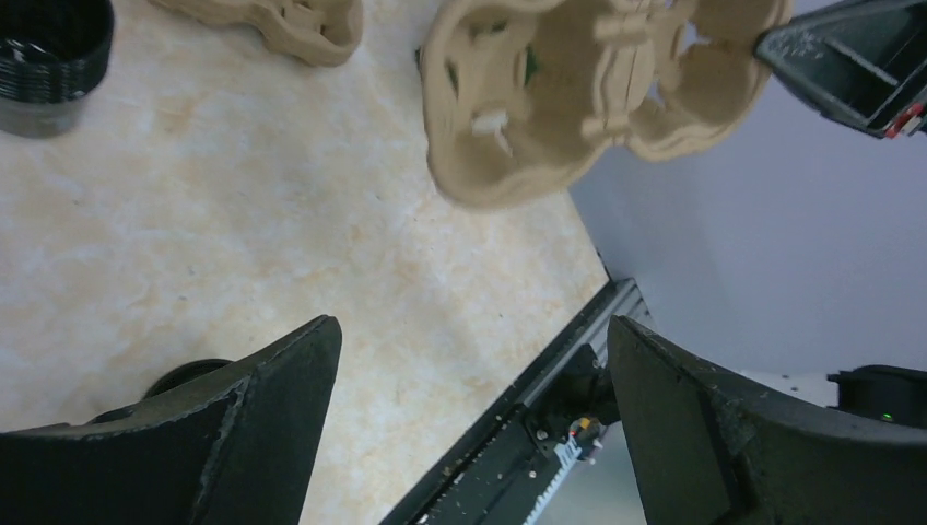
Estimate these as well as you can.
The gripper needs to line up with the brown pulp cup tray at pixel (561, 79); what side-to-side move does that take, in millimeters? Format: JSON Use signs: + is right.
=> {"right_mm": 41}
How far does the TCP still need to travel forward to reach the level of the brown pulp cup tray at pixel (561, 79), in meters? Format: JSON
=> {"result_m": 0.122}
